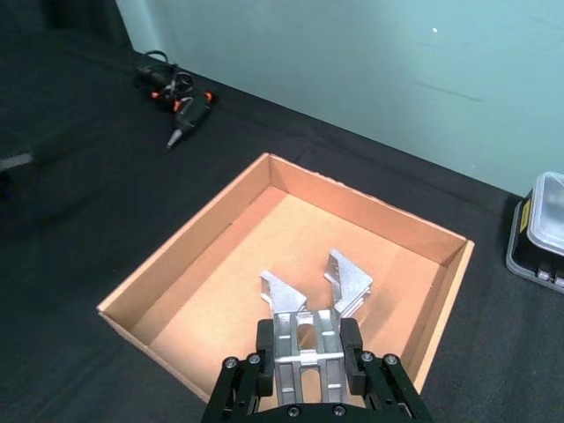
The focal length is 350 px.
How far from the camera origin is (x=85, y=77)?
0.514 metres

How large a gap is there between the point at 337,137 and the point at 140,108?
0.263m

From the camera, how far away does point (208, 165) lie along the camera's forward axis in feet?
1.277

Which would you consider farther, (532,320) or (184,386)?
(532,320)

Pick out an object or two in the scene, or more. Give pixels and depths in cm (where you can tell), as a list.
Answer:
- angle iron [300,346]
- box [195,249]: 29.6 cm

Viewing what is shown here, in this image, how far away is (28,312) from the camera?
0.270m

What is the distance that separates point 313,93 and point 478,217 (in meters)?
0.511

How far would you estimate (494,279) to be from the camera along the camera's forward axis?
29.6cm

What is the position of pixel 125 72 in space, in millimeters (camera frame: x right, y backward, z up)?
(-236, -522, 212)

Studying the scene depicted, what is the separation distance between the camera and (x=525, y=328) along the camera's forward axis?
268 millimetres

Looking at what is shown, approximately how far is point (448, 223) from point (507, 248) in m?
0.055

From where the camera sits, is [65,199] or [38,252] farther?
[65,199]

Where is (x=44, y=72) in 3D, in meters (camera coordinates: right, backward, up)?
(-0.360, -0.522, 0.213)

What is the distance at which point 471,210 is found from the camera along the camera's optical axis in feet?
1.144

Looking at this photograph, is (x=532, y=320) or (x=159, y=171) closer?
(x=532, y=320)

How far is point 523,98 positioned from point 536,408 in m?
0.477

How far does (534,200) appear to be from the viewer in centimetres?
29.6

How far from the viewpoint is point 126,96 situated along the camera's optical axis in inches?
18.91
